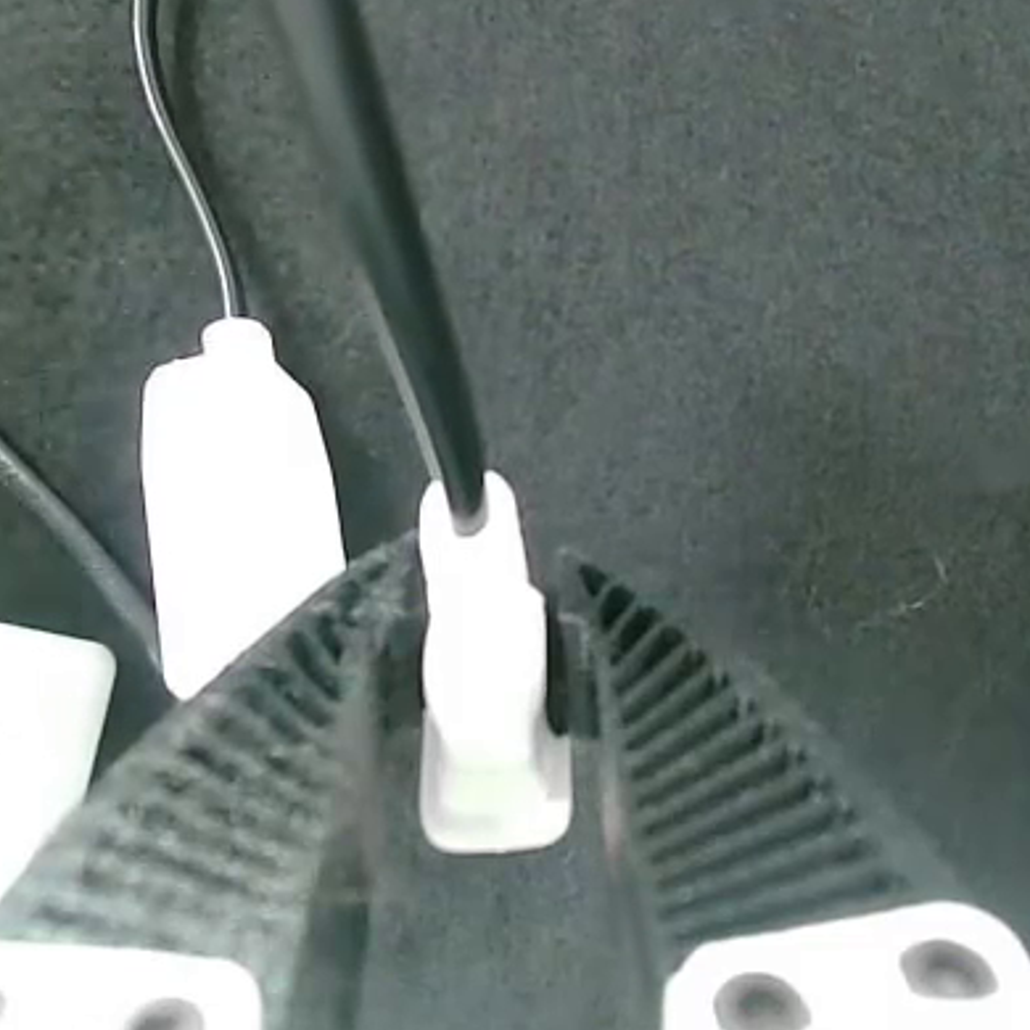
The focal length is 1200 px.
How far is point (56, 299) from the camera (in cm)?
19.9
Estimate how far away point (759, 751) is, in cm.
9.9
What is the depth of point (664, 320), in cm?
19.1
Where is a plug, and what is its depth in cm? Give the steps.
Location: (481, 709)
Edge pixels: (423, 662), (545, 662)
Apparent span = 545 - 423 = 122 px
Real span ≈ 1.2 cm
Depth = focal length * real span / apparent span = 1200 * 1.2 / 122 = 11.8 cm
